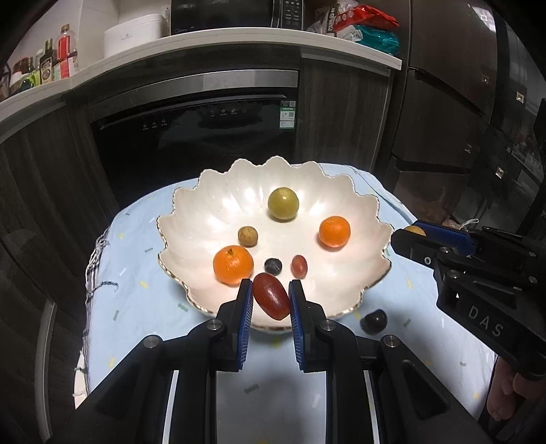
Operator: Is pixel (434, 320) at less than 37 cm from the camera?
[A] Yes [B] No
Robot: A
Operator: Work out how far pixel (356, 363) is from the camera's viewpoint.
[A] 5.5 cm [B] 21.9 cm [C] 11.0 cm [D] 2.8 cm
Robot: A
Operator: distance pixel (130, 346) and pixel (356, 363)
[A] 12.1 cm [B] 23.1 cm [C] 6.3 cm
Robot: B
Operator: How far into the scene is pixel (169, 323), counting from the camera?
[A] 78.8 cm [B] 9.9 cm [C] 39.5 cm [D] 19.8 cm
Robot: D
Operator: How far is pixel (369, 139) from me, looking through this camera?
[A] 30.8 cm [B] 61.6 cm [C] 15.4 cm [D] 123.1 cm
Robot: B
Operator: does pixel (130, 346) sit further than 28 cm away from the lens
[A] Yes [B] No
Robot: B
